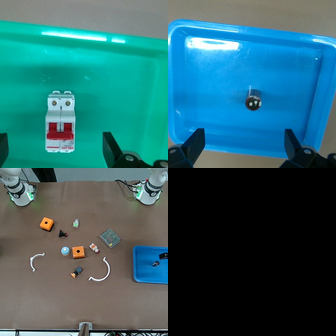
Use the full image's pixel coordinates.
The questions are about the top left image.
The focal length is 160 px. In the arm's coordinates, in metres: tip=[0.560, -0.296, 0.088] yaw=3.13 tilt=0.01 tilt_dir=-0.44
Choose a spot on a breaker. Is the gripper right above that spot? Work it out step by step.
Breaker: at (61, 121)
Spot straight below the gripper: (56, 122)
Gap right in the picture: about 0.004 m
Gap up in the picture: about 0.001 m
Picture right, in the arm's axes = (cos(yaw), sin(yaw)) = (cos(3.13), sin(3.13)) = (-1.000, 0.012)
Picture up, in the arm's axes = (-sin(yaw), cos(yaw)) = (-0.012, -1.000)
Move = gap right * picture right + gap up * picture up = 0.004 * (-1.000, 0.012) + 0.001 * (-0.012, -1.000) = (-0.004, -0.001) m
Goal = tip + move = (0.560, -0.296) + (-0.004, -0.001) = (0.556, -0.297) m
Distance to move = sqrt((-0.004)^2 + (-0.001)^2) = 0.004 m
Lined up (within 0.02 m)? 0.004 < 0.02, so yes
